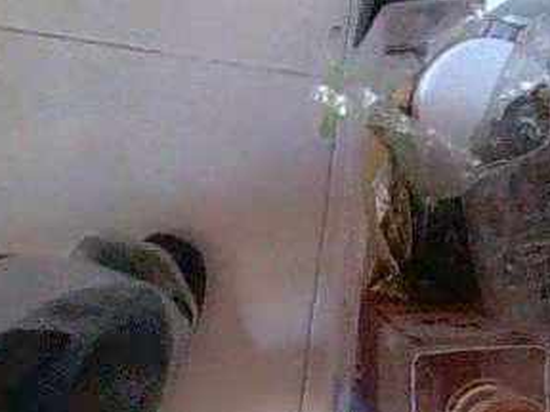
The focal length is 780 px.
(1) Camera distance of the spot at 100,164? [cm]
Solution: 62.5 cm
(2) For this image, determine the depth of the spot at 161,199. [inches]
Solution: 24.8 in
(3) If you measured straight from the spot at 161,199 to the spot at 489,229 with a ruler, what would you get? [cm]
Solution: 32.0 cm
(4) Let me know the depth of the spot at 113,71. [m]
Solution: 0.621 m
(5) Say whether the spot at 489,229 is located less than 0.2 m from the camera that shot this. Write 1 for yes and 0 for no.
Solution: 0
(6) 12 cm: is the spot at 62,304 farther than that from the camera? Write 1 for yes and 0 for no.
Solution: 0
